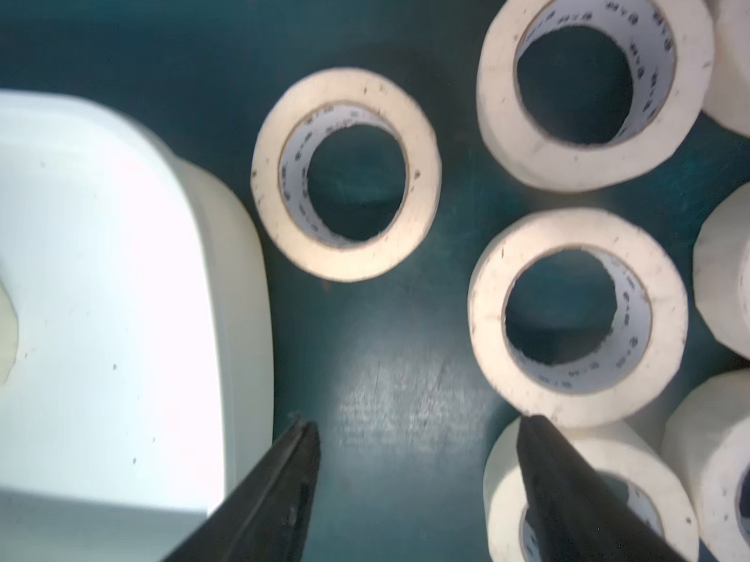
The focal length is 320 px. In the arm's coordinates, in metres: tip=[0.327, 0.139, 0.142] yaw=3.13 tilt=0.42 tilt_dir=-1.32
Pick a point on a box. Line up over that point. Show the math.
Box: pixel (245, 265)
Where the gripper would land: (433, 331)
Offset right in the image ≈ -0.113 m
Offset up in the image ≈ 0.045 m
Image right, in the arm's axes = (cos(yaw), sin(yaw)) = (cos(3.13), sin(3.13)) = (-1.000, 0.012)
Image up, in the arm's axes = (-sin(yaw), cos(yaw)) = (-0.012, -1.000)
Move = offset right * image right + offset up * image up = -0.113 * (-1.000, 0.012) + 0.045 * (-0.012, -1.000) = (0.112, -0.046) m
Target = tip + move = (0.327, 0.139) + (0.112, -0.046) = (0.439, 0.093) m
Length of the move = sqrt(0.112^2 + (-0.046)^2) = 0.121 m
Lined up before the move (within 0.02 m)? 0.121 >= 0.02, so no
